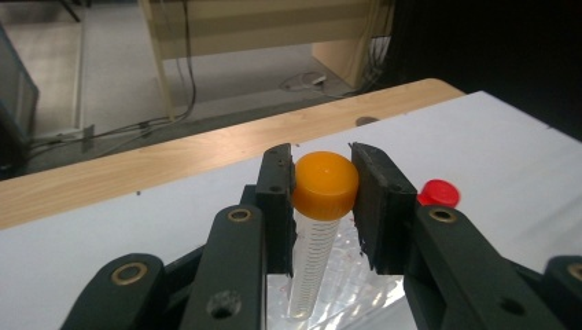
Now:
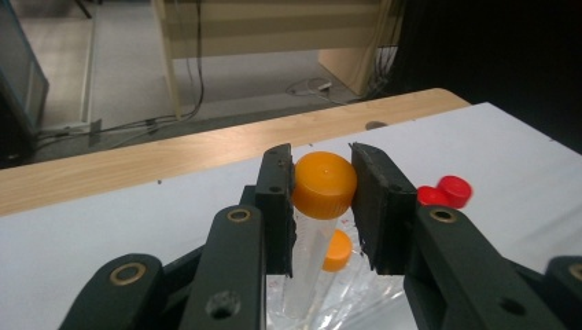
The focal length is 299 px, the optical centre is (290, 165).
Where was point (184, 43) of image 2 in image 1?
[173, 43]
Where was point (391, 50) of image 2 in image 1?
[385, 40]
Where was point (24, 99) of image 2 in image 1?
[13, 109]
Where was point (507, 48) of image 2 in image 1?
[501, 33]
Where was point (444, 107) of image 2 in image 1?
[436, 99]
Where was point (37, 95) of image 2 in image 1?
[27, 103]
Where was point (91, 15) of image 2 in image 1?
[79, 19]
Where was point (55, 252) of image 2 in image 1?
[27, 275]
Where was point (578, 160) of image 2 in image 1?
[577, 147]
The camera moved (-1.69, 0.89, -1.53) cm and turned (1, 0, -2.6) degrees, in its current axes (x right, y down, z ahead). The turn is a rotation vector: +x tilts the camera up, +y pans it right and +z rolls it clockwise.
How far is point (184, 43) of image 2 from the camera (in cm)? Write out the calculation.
Same point in image 1: (173, 43)
Lens distortion: small
Corrected for the turn = (173, 43) rotated by (-1, 0, 2.6) degrees = (179, 44)
Parallax in x = 179 - 184 = -5 px, too small to triangulate
Depth by eye ≈ 134.4 cm
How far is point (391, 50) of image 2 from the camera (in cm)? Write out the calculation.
Same point in image 1: (385, 40)
Lens distortion: small
Corrected for the turn = (385, 40) rotated by (-1, 0, 2.6) degrees = (390, 50)
Parallax in x = 390 - 391 = -1 px, too small to triangulate
Depth by eye ≈ 179.5 cm
